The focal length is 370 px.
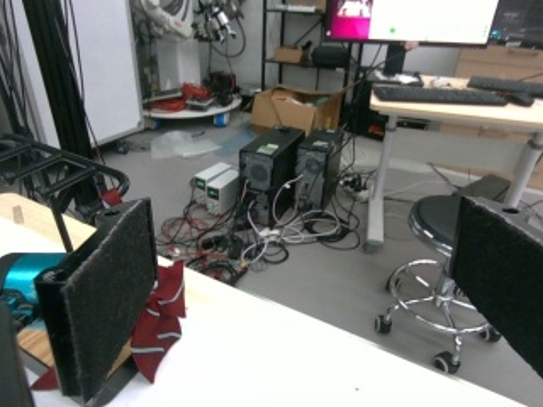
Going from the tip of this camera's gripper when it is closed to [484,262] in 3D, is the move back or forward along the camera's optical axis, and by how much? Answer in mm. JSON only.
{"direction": "back", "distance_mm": 22}

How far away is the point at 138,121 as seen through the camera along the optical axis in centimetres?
254.8

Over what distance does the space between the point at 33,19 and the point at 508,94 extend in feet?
5.320

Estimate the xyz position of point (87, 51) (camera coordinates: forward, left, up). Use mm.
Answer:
(2052, 1044, 861)

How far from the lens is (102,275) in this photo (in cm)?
7.2

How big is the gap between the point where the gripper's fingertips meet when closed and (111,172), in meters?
0.224

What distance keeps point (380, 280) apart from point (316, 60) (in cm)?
205.6

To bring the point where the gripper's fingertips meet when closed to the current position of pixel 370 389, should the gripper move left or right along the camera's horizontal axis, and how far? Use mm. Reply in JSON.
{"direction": "right", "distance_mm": 87}

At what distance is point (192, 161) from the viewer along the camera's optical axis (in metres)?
2.341

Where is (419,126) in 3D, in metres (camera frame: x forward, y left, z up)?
(2.469, -0.987, 0.515)

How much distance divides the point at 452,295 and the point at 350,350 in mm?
949

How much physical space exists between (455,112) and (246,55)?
249.3cm

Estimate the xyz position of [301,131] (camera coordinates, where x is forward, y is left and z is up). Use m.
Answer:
(1.829, -0.146, 0.357)

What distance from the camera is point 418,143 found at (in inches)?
66.11

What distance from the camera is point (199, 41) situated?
302.3 centimetres

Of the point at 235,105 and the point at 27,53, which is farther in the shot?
the point at 235,105

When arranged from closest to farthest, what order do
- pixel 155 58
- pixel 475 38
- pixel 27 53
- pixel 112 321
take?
pixel 112 321 → pixel 475 38 → pixel 27 53 → pixel 155 58

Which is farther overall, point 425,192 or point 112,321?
point 425,192

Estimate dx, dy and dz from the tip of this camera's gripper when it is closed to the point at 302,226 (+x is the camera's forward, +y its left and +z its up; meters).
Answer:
(1.620, -0.139, -0.099)

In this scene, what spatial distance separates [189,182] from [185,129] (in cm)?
87.2

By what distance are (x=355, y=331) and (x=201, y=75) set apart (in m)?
2.695

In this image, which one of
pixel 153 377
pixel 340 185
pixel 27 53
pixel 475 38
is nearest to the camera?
pixel 153 377

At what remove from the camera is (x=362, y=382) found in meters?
0.351

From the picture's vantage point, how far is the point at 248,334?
15.51 inches

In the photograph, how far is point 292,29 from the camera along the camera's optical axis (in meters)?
3.193

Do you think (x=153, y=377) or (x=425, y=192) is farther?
(x=425, y=192)

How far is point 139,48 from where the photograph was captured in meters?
2.877
